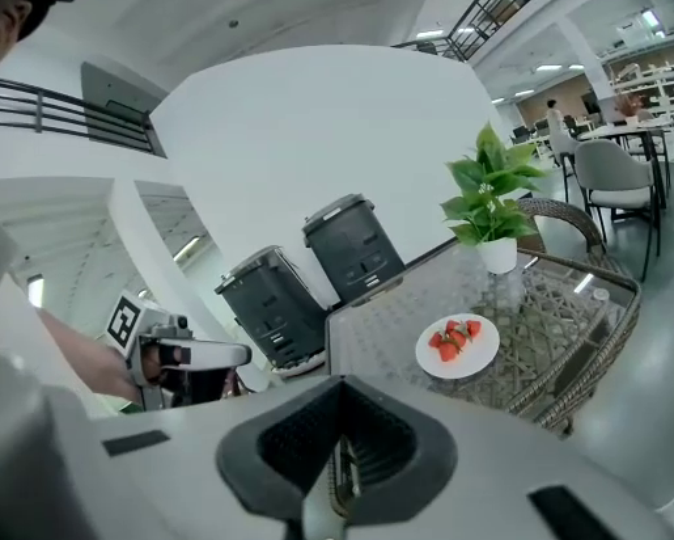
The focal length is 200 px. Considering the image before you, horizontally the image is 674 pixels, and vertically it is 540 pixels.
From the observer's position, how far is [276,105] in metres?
1.61

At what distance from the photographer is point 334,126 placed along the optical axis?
1.62 m

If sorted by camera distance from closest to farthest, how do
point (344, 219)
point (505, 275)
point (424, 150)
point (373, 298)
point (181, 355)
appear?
point (181, 355), point (505, 275), point (373, 298), point (344, 219), point (424, 150)

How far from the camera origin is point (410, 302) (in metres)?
0.56

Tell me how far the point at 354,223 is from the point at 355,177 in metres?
0.58

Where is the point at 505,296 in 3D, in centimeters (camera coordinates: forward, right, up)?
(34.7, 36.7, -5.4)

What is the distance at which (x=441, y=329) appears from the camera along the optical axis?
13.99 inches

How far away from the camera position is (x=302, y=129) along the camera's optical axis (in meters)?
1.65

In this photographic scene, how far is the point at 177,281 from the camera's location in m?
1.44

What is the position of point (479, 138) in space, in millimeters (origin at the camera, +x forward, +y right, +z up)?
(299, 275, 264)

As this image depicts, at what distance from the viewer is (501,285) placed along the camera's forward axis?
38.2 cm

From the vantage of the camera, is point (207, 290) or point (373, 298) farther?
point (207, 290)

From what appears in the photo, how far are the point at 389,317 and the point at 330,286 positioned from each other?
1.49 metres

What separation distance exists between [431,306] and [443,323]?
0.374 ft

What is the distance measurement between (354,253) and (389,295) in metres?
0.84

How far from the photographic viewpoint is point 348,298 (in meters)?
1.57

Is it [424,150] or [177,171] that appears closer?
[424,150]

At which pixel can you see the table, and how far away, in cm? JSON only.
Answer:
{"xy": [381, 307], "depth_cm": 61.8}
